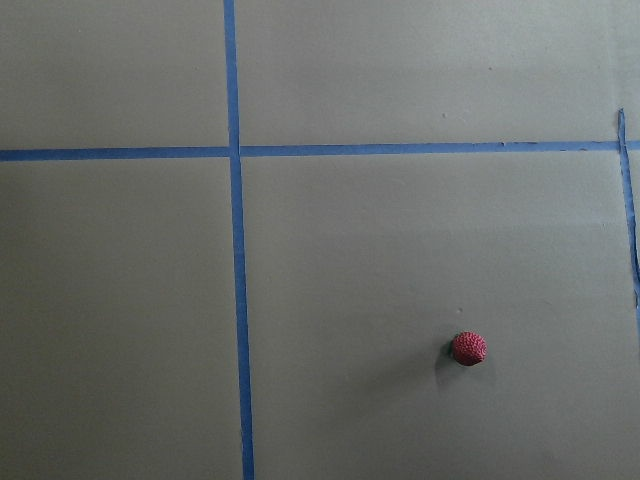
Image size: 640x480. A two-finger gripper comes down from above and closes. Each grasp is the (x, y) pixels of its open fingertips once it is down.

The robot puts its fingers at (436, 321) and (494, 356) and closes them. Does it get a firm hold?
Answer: Yes

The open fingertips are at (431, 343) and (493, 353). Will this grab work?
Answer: Yes

